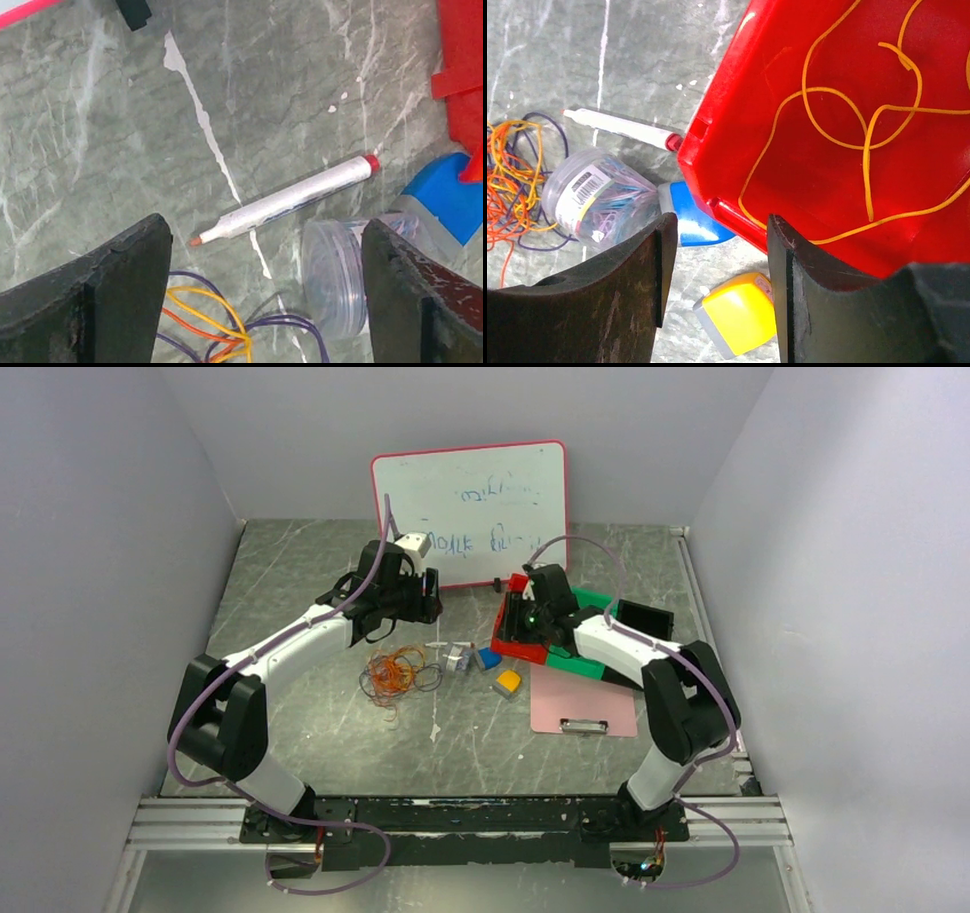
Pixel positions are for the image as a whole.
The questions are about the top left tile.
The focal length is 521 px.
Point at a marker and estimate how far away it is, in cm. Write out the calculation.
Location: (288, 200)
Edges: (190, 242), (379, 159)
Size in pixels = √((379 - 190)² + (242 - 159)²) = 206 px
True size ≈ 11.2 cm
Distance from the camera = focal length · true size / size in pixels = 521 · 11.2 / 206 = 28.3 cm
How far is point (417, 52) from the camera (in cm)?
30.9
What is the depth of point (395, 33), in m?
0.306
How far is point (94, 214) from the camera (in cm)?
26.6
